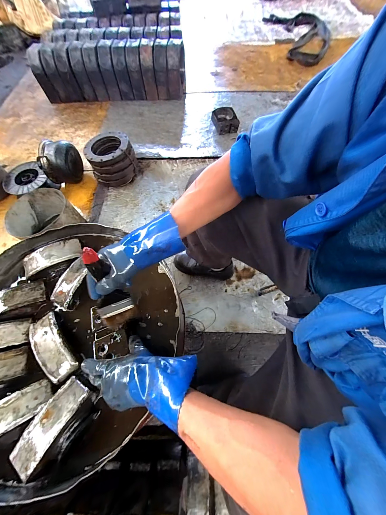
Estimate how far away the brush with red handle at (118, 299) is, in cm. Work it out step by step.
Opposite edges: (85, 247), (119, 326)
Actual size ≈ 17.3 cm
Apparent size = √((119 − 85)² + (326 − 247)²) = 86 px
Focal length ≈ 190 px
Depth = focal length × actual size / apparent size = 190 × 17.3 / 86 = 38.2 cm
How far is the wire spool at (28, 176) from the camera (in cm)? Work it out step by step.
Opposite edges: (8, 193), (60, 184)
Actual size ≈ 31.2 cm
Apparent size = √((60 − 8)² + (193 − 184)²) = 53 px
Depth = focal length × actual size / apparent size = 190 × 31.2 / 53 = 111.8 cm
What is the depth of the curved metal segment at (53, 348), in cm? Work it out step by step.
Opposite edges: (37, 321), (65, 379)
Actual size ≈ 14.6 cm
Apparent size = √((65 − 37)² + (379 − 321)²) = 64 px
Depth = focal length × actual size / apparent size = 190 × 14.6 / 64 = 43.3 cm
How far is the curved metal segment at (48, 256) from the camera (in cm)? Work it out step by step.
Opposite edges: (23, 267), (80, 243)
Actual size ≈ 17.1 cm
Apparent size = √((80 − 23)² + (267 − 243)²) = 62 px
Depth = focal length × actual size / apparent size = 190 × 17.1 / 62 = 52.4 cm
